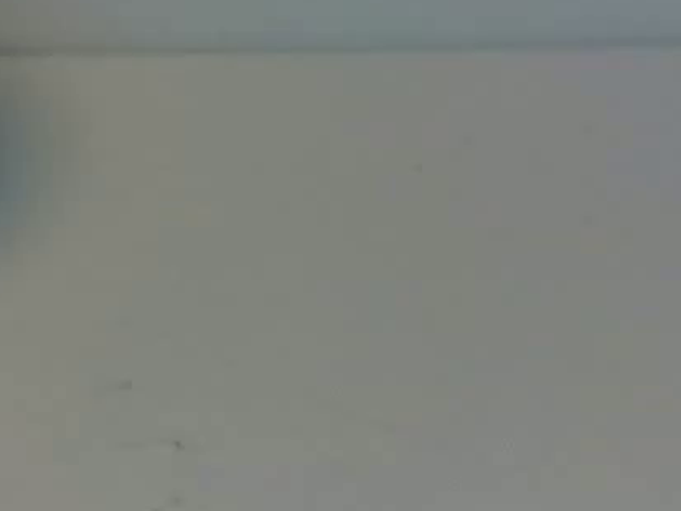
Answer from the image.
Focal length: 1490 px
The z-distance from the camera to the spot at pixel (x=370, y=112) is 52.2 cm.
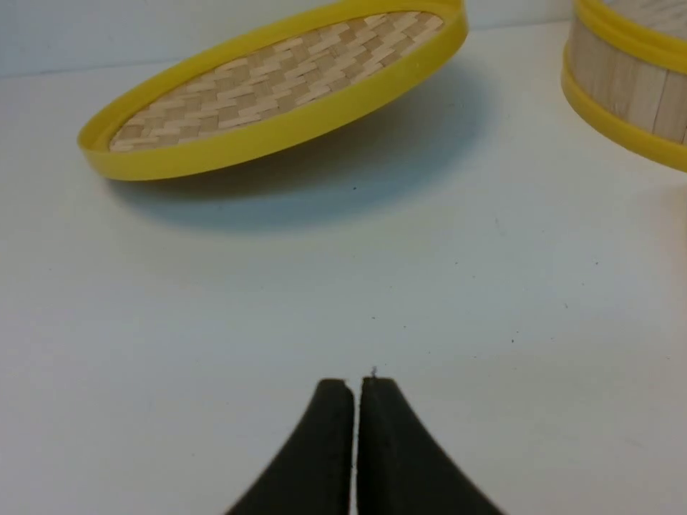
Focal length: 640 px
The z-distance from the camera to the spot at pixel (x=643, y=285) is 31.7 cm.
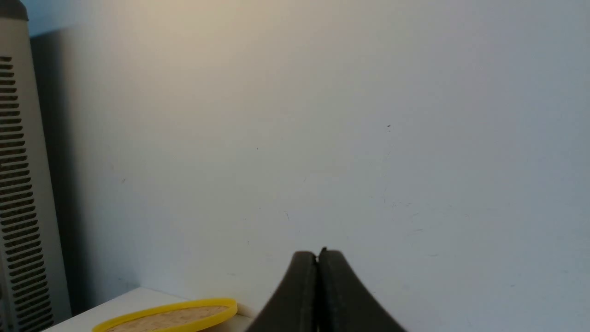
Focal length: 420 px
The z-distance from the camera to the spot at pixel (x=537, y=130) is 52.2 cm.
